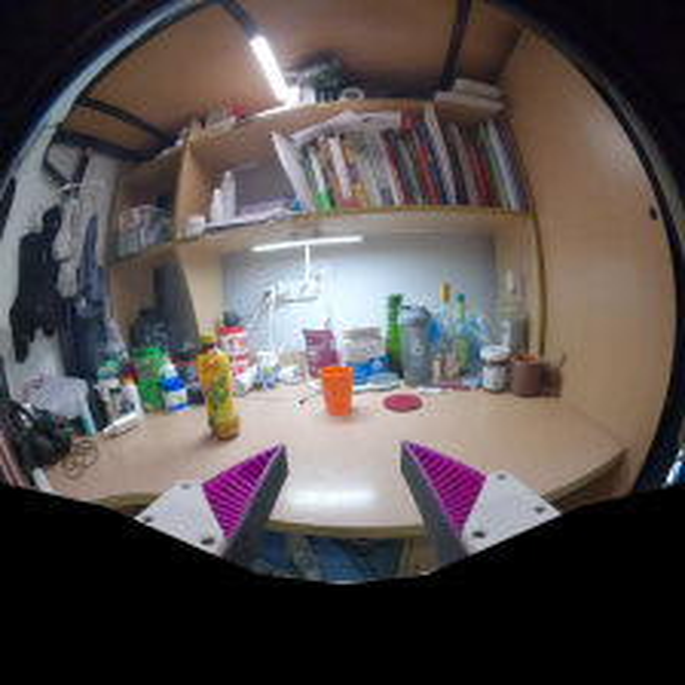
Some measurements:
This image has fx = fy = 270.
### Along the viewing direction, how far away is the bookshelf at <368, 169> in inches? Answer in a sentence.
The camera is 23.6 inches from the bookshelf at <368, 169>.

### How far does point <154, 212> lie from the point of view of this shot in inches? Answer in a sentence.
It's 25.6 inches away.

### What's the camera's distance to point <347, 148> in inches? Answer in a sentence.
Point <347, 148> sits about 22.9 inches away.

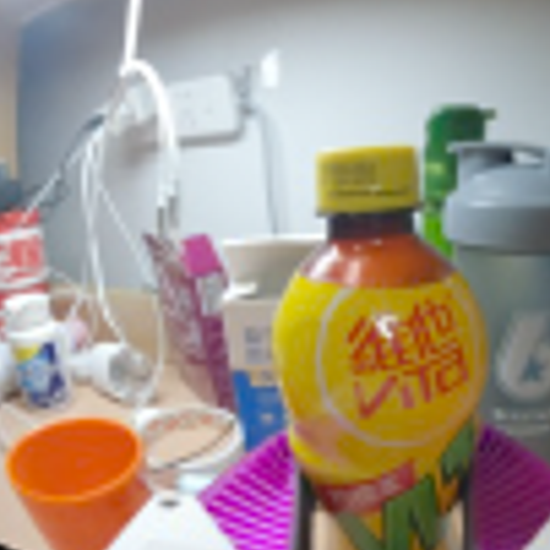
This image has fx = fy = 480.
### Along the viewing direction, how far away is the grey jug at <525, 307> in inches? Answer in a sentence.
The camera is 7.9 inches from the grey jug at <525, 307>.

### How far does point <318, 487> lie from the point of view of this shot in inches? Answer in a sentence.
It's 4.7 inches away.

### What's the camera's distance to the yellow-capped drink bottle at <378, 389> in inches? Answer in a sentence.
The yellow-capped drink bottle at <378, 389> sits about 3.8 inches away.

